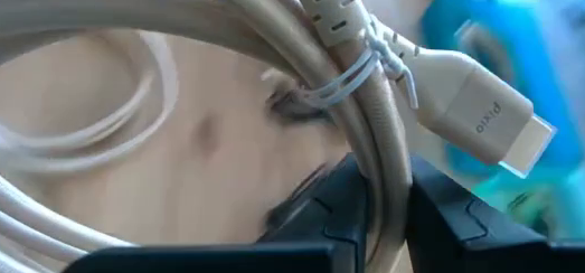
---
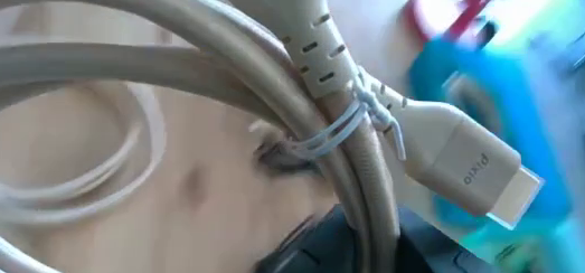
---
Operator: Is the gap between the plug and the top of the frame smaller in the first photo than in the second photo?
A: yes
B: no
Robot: A
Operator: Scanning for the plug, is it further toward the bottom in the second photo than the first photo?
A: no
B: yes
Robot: B
